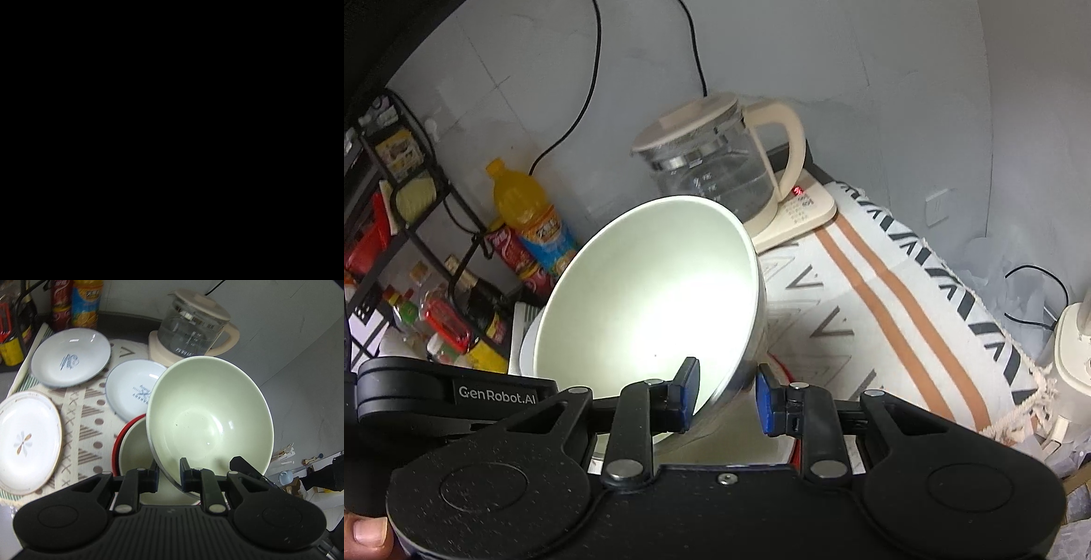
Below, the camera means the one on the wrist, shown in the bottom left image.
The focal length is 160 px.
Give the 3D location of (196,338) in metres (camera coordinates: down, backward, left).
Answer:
(-0.193, -0.324, -0.059)

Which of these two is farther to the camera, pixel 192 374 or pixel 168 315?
pixel 168 315

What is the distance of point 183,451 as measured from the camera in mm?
185

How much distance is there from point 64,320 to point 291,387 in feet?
3.552

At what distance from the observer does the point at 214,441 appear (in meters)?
0.204

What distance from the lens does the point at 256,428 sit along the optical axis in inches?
7.15

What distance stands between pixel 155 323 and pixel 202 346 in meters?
0.202

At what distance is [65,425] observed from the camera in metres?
0.258

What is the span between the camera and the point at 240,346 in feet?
1.954

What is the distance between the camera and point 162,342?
0.371 meters

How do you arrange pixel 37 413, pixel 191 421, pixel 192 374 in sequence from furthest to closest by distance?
pixel 37 413 → pixel 191 421 → pixel 192 374

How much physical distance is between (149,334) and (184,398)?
1.181ft

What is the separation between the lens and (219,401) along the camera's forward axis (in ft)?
0.648

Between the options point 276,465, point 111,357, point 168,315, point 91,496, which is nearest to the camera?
point 91,496

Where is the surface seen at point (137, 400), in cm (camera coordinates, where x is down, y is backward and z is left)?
(-4.9, -33.8, 7.0)

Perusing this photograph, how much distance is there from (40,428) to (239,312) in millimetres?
670

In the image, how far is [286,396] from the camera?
759 mm

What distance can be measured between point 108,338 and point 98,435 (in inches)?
11.09

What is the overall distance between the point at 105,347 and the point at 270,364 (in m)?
0.829

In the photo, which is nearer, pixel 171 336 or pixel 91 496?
pixel 91 496

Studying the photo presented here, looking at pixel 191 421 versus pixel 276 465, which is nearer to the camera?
pixel 191 421

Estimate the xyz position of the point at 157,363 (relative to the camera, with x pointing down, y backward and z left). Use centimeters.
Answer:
(-14.3, -36.6, 3.2)

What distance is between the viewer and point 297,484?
895 mm
